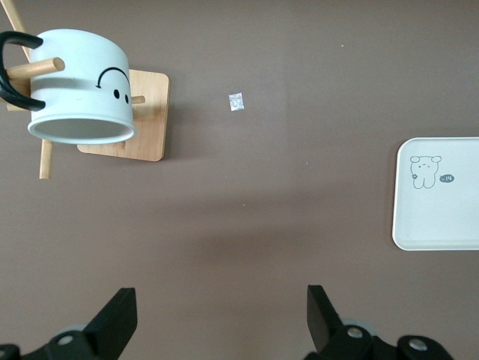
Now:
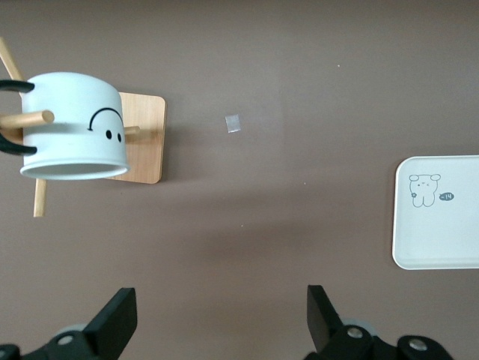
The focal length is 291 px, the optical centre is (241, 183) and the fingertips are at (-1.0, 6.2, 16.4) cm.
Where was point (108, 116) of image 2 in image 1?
[116, 75]
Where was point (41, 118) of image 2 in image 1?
[52, 65]
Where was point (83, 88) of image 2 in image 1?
[92, 45]
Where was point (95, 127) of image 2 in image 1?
[103, 85]
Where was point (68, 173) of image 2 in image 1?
[74, 137]
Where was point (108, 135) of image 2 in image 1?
[116, 94]
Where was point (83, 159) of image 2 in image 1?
[91, 115]
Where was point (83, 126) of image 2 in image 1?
[91, 82]
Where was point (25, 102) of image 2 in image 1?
[33, 58]
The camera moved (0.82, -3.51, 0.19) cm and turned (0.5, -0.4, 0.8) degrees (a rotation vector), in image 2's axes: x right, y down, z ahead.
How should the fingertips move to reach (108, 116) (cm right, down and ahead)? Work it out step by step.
In image 1: (116, 75)
Lens distortion: small
Corrected for the turn = (116, 75) rotated by (-0.5, 0.4, -0.8) degrees = (117, 80)
Shift in y = 80 − 116 = -36 px
Pixels from centre = 80 − 183 = -103 px
Depth = (focal length × move down − pixels from centre × move ahead) / shift = (291 × (-3.51) − (-103) × 0.19) / (-36) = (-1021.41 − (-19.57)) / (-36) = -1001.84 / (-36) = 27.8 cm
Right of the camera = (x − centre x) × depth / focal length = (108 − 241) × 27.8 / 291 = -12.7 cm
Down from the camera = (y − centre y) × depth / focal length = (116 − 183) × 27.8 / 291 = -6.4 cm
Offset = (right, down, depth) − fingertips = (-12.7, -6.4, 27.8) − (-1.0, 6.2, 16.4) = (-11.7, -12.6, 11.4) cm
Between the fingers? no
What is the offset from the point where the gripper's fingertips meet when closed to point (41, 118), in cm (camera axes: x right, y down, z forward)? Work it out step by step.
In image 1: (52, 65)
Lens distortion: small
Corrected for the turn = (52, 65) rotated by (-0.5, 0.4, -0.8) degrees = (54, 71)
Shift in y = 71 − 118 = -47 px
Pixels from centre = 71 − 183 = -112 px
Depth = (focal length × move down − pixels from centre × move ahead) / shift = (291 × (-3.51) − (-112) × 0.19) / (-47) = (-1021.41 − (-21.28)) / (-47) = -1000.13 / (-47) = 21.3 cm
Right of the camera ≈ -14.8 cm
Down from the camera ≈ -4.8 cm
Offset = (right, down, depth) − fingertips = (-14.8, -4.8, 21.3) − (-1.0, 6.2, 16.4) = (-13.8, -11.0, 4.9) cm
Between the fingers? no
